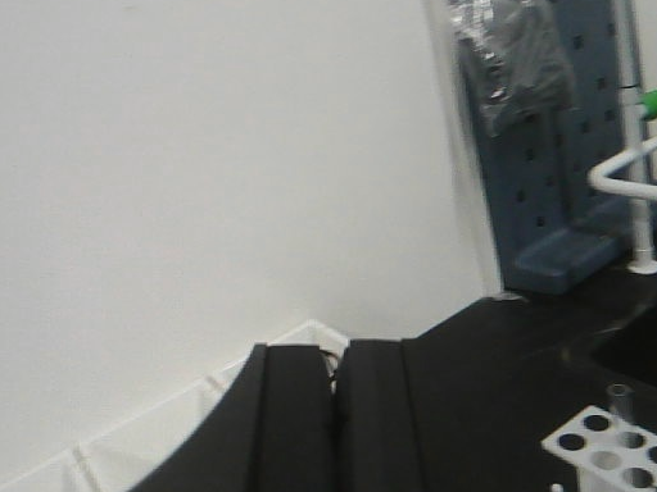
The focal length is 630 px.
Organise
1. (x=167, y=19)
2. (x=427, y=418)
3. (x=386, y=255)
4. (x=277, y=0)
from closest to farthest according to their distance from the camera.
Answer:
(x=427, y=418), (x=167, y=19), (x=277, y=0), (x=386, y=255)

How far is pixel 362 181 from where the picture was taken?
32.93 inches

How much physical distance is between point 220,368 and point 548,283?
49.4 cm

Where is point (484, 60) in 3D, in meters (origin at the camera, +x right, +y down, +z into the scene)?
(0.205, -0.244, 0.823)

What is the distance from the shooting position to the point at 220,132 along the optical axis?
711mm

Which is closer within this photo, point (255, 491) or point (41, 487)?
point (255, 491)

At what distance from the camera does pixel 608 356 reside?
829 millimetres

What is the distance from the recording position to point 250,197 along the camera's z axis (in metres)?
0.749

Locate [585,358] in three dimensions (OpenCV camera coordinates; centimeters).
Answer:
(32.6, 14.2, 80.4)

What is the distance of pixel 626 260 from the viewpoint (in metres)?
0.993

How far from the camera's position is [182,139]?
0.688 meters

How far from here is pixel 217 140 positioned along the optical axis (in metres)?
0.711

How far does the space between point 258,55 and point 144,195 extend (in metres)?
0.207

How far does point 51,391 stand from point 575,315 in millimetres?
679

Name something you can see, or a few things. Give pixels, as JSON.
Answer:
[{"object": "slimmer clear tube", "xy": [620, 401]}]

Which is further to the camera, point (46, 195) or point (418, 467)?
point (46, 195)

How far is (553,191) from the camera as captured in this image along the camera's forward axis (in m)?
1.016

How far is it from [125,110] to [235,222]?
0.579 feet
